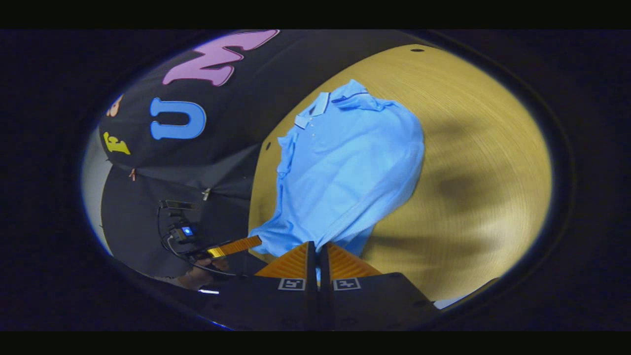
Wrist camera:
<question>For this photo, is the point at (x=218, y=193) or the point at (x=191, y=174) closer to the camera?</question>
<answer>The point at (x=191, y=174).</answer>
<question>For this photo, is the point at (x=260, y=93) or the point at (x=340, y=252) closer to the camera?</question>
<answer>The point at (x=340, y=252).</answer>
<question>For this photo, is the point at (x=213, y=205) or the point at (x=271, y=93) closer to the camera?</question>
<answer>The point at (x=271, y=93).</answer>
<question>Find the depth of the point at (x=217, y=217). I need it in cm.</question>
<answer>86.9cm.</answer>
